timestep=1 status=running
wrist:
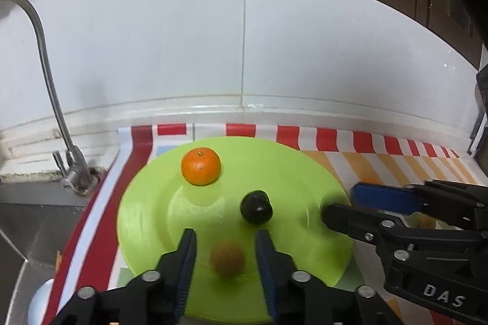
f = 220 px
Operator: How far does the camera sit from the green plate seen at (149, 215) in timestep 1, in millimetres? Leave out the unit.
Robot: 188
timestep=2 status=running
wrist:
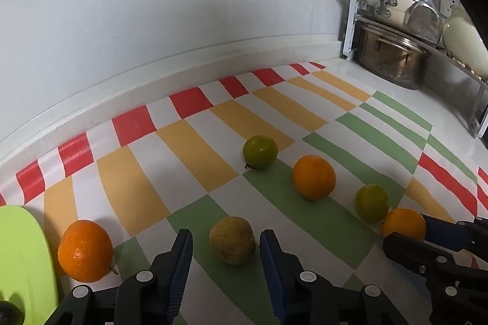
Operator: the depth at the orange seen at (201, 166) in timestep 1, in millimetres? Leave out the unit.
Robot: 216
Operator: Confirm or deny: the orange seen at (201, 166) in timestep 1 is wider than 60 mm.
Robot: no
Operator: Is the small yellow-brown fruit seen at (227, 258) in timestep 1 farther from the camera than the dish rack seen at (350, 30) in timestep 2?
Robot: no
